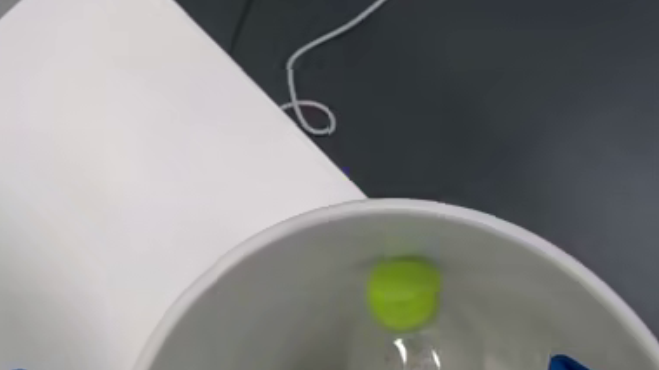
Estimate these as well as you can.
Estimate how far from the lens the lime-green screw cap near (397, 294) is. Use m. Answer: 0.285m.
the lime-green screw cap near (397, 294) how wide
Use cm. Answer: 3.0cm.
